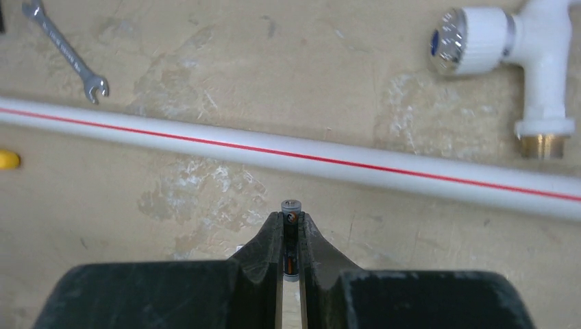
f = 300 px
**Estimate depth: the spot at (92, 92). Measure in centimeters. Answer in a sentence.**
The depth of the spot at (92, 92) is 27.7 centimeters.

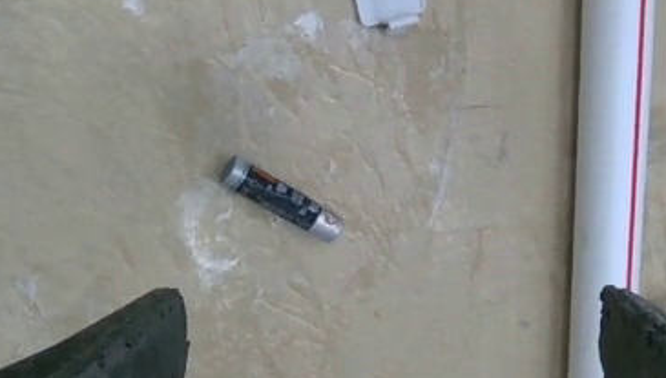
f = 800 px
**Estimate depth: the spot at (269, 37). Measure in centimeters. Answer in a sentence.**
The depth of the spot at (269, 37) is 25.1 centimeters.

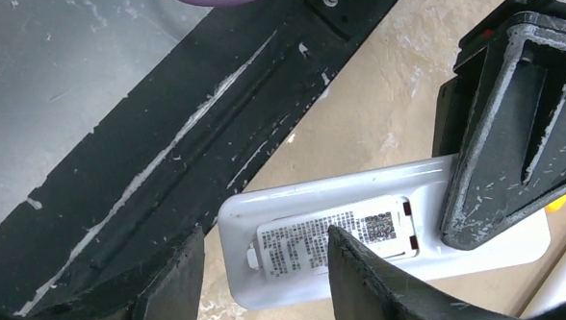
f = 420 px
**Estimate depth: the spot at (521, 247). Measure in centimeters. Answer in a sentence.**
The depth of the spot at (521, 247) is 16.7 centimeters.

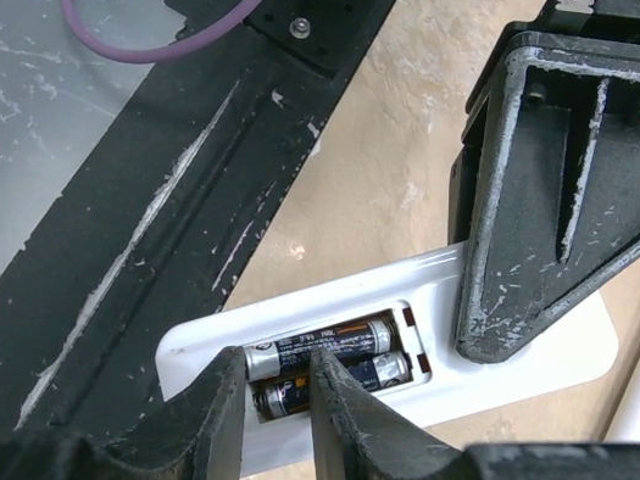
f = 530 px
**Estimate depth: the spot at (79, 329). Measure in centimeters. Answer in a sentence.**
The depth of the spot at (79, 329) is 27.2 centimeters.

